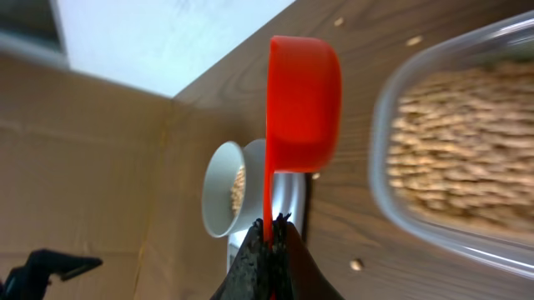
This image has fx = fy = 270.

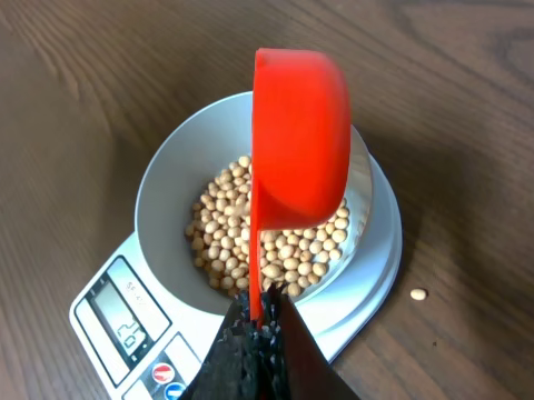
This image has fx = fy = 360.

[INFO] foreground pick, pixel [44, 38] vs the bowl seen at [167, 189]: The bowl seen at [167, 189]
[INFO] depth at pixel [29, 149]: 360 millimetres
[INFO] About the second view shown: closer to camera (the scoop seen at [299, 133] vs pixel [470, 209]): The scoop seen at [299, 133]
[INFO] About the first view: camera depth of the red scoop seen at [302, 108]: 97 millimetres
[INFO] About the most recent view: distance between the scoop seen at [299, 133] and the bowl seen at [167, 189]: 123 millimetres
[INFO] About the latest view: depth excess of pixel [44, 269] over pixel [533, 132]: 57 millimetres
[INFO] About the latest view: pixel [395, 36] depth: 294 millimetres
